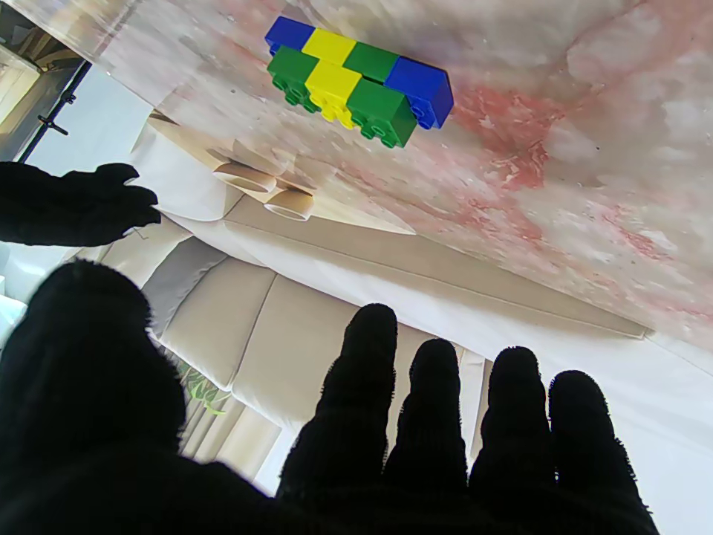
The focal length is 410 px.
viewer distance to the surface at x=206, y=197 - 90 centimeters
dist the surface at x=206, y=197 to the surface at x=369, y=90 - 74 centimeters
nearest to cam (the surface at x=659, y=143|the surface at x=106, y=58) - The surface at x=659, y=143
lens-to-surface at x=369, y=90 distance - 23 centimeters
